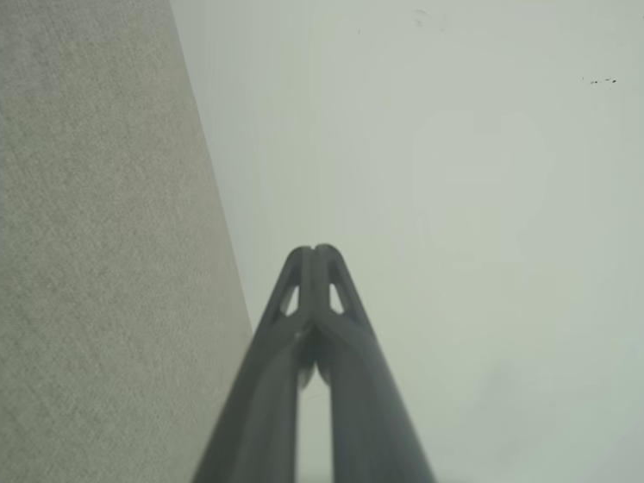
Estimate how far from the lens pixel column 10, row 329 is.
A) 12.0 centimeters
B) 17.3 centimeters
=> B) 17.3 centimeters
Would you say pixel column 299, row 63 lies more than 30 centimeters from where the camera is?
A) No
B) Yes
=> B) Yes
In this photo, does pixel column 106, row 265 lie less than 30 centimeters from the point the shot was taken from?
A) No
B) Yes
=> B) Yes
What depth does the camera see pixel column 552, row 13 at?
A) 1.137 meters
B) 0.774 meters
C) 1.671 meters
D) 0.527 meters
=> D) 0.527 meters
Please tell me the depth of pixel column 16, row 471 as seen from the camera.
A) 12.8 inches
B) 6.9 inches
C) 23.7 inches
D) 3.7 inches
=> B) 6.9 inches
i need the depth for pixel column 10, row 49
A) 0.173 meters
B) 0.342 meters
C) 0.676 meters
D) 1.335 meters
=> A) 0.173 meters
